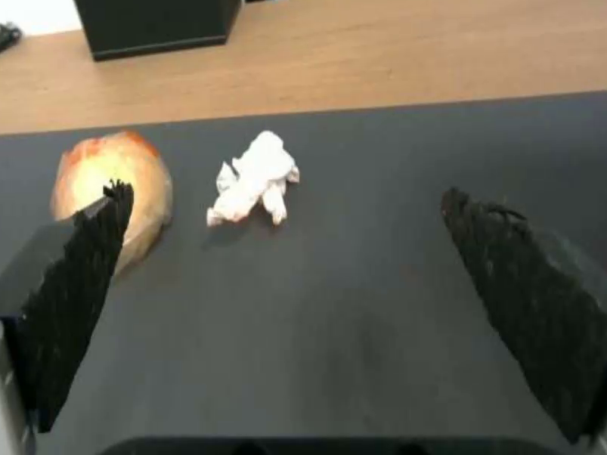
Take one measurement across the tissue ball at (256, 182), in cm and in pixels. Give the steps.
Actual size ≈ 6.1 cm
Endpoints: (247, 216), (271, 131)
Apparent size = √((271 − 247)² + (216 − 131)²) = 88 px
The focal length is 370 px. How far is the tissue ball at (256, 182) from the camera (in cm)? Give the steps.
Distance from the camera = focal length × actual size / apparent size = 370 × 6.1 / 88 = 25.6 cm
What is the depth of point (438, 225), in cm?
24.7
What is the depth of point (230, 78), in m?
0.422
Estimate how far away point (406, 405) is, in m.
0.183
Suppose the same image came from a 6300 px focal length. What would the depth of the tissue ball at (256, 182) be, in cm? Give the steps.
Distance from the camera = focal length × actual size / apparent size = 6300 × 6.1 / 88 = 436.7 cm
